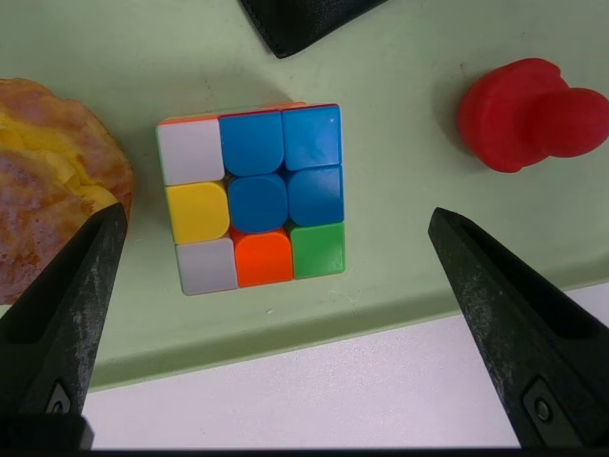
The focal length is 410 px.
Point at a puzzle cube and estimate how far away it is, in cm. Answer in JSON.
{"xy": [258, 218], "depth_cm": 13.0}
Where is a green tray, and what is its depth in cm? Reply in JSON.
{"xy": [157, 61], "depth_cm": 16.3}
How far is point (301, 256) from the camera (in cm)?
13.5
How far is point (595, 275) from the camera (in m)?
0.21
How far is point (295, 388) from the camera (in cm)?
21.9
